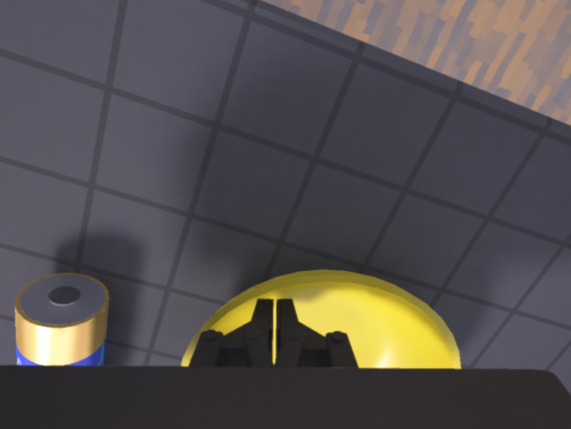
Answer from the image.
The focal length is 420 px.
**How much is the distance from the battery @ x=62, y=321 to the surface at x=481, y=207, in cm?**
I get 17.0 centimeters.

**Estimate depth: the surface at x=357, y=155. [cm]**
Roughly 16.1 centimeters.

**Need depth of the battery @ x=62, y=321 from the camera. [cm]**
It's about 15.6 centimeters away.

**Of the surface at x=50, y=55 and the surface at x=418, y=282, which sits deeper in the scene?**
The surface at x=418, y=282, it's more distant.

